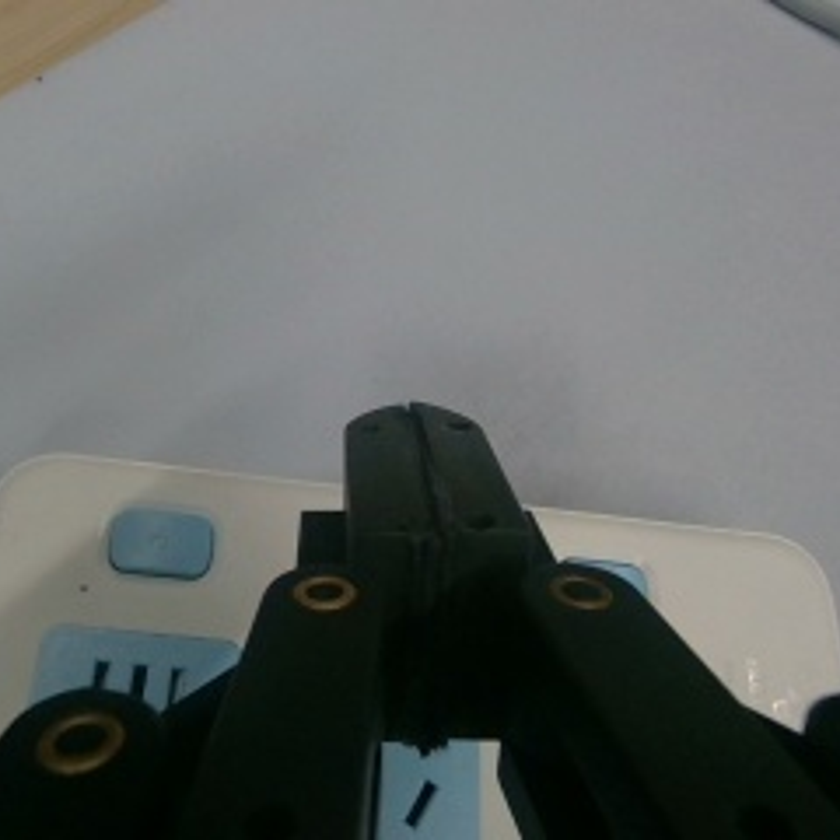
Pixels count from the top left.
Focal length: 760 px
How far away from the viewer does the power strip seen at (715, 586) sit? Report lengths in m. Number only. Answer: 0.152
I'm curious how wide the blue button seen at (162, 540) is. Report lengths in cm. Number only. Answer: 1.2
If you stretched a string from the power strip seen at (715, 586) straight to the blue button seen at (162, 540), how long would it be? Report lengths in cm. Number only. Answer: 10.9
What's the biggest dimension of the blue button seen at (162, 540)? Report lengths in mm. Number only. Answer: 19
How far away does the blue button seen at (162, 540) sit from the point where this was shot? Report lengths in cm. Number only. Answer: 13.6
